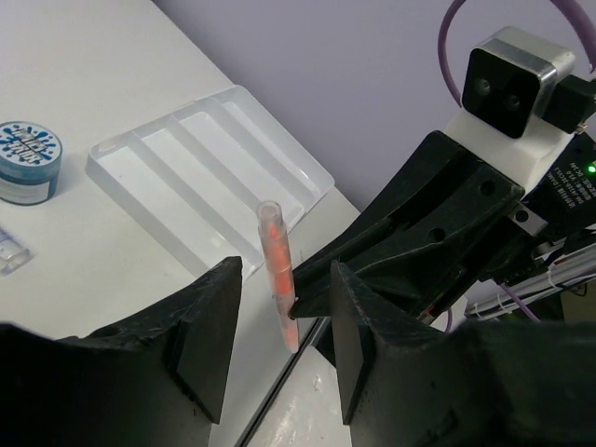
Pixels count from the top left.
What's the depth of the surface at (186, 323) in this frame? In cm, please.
About 8.1 centimetres
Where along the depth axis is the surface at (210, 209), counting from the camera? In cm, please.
About 53.3 centimetres
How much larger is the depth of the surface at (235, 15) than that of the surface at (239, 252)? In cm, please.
About 19.8 centimetres
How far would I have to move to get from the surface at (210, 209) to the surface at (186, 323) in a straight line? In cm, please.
About 46.6 centimetres
